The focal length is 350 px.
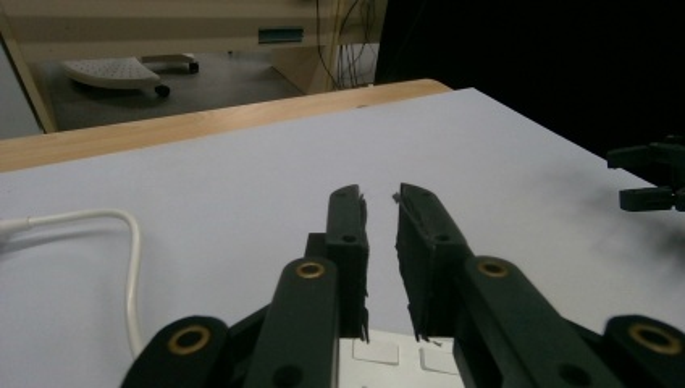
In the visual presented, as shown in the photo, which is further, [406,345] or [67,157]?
[67,157]

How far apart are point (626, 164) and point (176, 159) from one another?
20.81 inches

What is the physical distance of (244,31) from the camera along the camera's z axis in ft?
4.720

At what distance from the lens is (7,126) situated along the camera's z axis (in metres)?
1.107

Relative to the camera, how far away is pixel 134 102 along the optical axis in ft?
5.212

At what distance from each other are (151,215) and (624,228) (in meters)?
0.514

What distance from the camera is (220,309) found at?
25.4 cm

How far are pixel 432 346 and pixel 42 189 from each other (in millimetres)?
357

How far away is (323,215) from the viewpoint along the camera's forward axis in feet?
1.140

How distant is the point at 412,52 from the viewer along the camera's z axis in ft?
4.499

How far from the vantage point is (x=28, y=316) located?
230mm

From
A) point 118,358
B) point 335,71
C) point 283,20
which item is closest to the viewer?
point 118,358

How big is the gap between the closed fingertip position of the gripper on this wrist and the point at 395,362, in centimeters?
14.5

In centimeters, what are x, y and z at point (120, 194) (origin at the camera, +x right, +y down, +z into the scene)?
(-20.8, 0.0, 32.6)

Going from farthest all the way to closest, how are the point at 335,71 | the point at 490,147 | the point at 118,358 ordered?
the point at 335,71 → the point at 490,147 → the point at 118,358

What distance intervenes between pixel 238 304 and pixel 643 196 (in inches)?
15.69

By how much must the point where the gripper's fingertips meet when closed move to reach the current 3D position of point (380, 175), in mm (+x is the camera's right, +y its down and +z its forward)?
(35, -30, 303)

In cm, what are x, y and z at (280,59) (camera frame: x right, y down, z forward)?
(-36.8, -79.6, 205.8)

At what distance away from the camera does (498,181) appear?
447 millimetres

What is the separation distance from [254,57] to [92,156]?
2.038m

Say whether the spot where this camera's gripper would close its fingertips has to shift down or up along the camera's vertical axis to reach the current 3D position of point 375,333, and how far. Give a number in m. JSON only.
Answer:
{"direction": "down", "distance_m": 0.085}

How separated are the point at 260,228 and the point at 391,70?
134.5cm

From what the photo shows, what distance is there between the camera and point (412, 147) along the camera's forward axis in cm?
47.7

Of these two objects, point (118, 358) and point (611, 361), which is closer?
point (611, 361)

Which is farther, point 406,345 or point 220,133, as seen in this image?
point 220,133

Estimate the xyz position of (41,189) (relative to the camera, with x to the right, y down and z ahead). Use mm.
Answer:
(-273, -4, 315)

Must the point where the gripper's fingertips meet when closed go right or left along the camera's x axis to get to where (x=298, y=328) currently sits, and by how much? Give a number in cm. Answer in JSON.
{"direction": "left", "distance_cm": 1.7}
